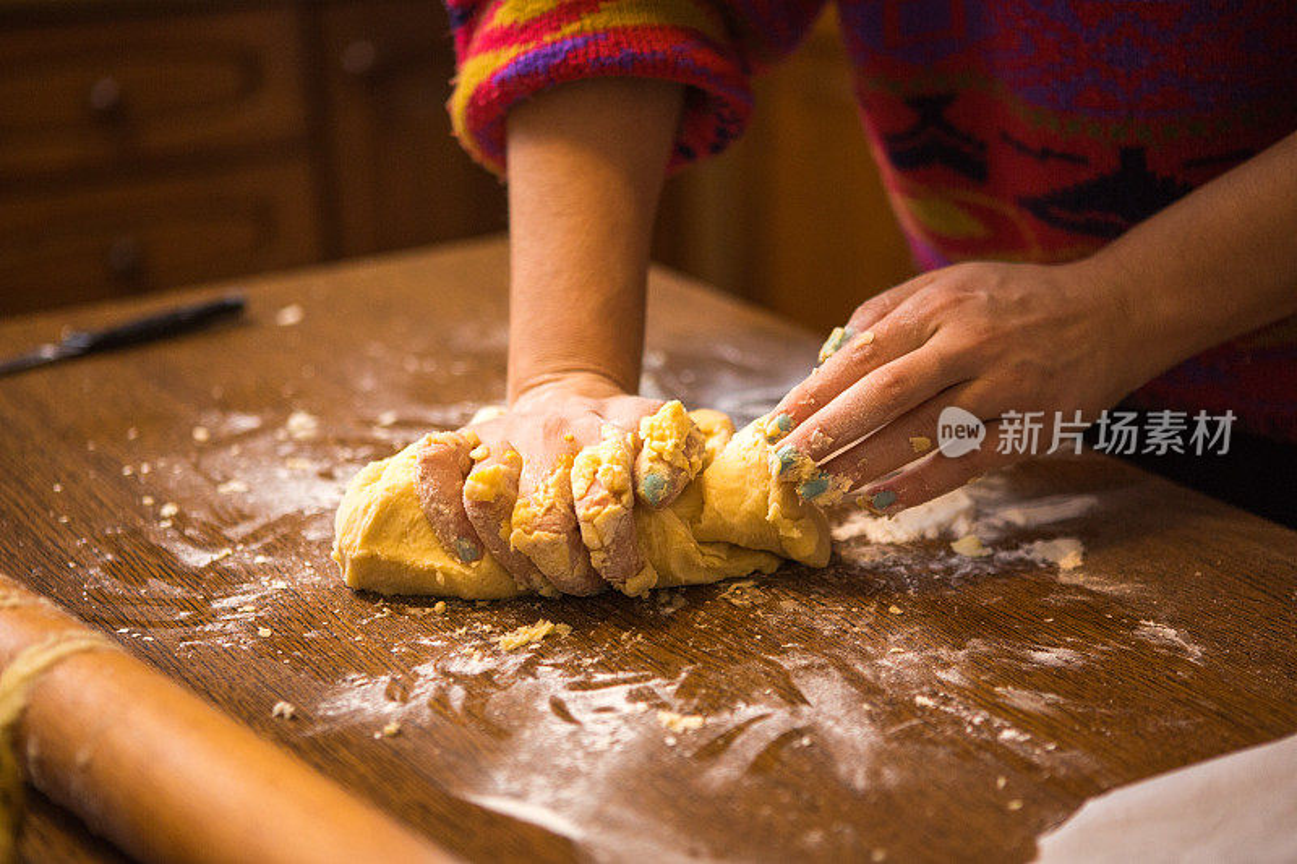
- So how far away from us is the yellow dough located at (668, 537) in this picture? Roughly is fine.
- Looks like 905 millimeters.
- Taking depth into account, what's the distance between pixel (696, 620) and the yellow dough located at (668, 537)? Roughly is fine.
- Estimated: 45 millimeters.
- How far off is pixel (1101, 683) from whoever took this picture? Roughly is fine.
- 834 millimeters from the camera.
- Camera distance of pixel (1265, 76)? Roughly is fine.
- Around 945 millimeters.
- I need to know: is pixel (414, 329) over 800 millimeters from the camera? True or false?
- true
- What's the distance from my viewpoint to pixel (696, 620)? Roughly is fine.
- Somewhere near 889 millimeters.
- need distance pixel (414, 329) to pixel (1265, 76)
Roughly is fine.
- Looks like 586 millimeters.
